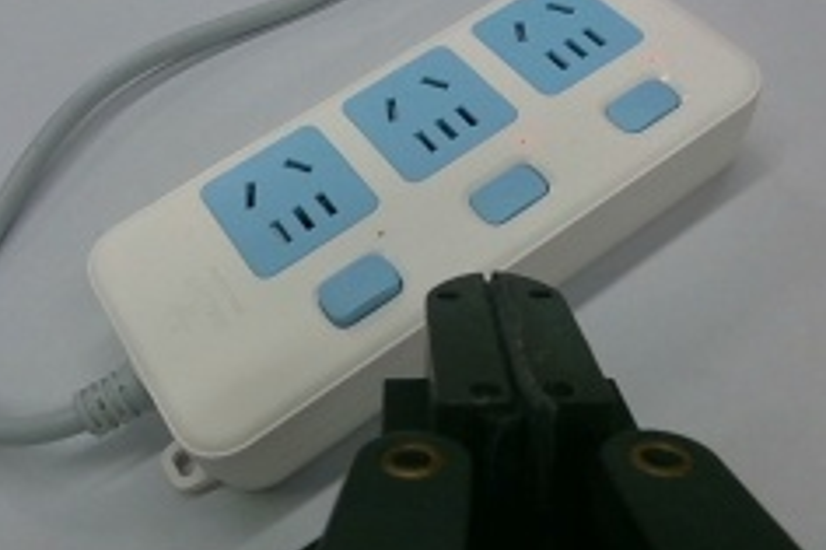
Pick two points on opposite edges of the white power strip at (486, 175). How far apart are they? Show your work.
Physical size ≈ 16.2 cm
Edges: (149, 383), (712, 36)
Size in the image = √((712 − 149)² + (383 − 36)²) = 661 px
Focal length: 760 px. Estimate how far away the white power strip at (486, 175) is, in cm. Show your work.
Distance = focal length × physical size ÷ size in the image = 760 × 16.2 ÷ 661 = 18.6 cm
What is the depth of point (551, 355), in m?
0.09
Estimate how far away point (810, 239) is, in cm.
19.9
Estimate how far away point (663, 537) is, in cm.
6.2
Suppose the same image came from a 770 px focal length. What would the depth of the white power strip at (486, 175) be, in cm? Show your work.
Distance = focal length × physical size ÷ size in the image = 770 × 16.2 ÷ 661 = 18.9 cm
